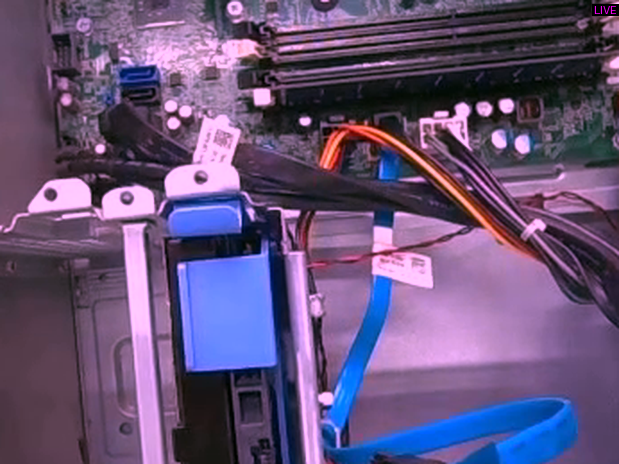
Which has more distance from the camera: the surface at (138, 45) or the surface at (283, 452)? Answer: surface at (138, 45)
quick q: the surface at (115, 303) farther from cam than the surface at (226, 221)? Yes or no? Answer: yes
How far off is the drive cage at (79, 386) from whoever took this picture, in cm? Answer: 30.8
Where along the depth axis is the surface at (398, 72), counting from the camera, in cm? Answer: 30.1
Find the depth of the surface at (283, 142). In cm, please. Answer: 30.8
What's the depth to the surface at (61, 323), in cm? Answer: 29.5
